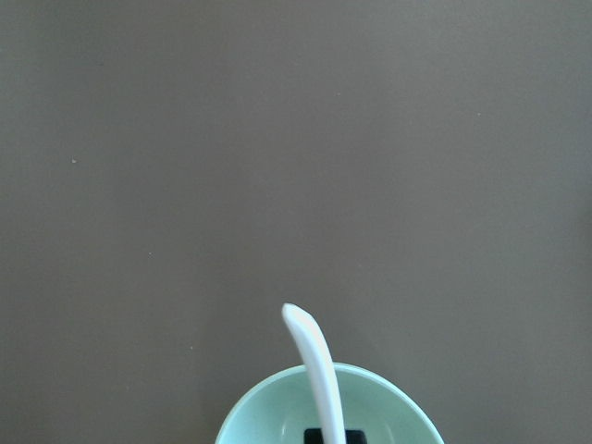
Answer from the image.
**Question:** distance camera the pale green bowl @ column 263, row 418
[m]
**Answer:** Around 0.261 m.

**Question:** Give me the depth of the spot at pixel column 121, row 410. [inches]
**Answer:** Around 12.3 in.

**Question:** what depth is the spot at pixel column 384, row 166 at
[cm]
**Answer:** Around 28.9 cm.

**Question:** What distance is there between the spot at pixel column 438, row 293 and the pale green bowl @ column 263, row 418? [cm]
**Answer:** Around 13.6 cm.

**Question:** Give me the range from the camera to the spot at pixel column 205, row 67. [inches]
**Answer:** Around 12.4 in.

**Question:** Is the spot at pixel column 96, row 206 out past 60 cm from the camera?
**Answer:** No.

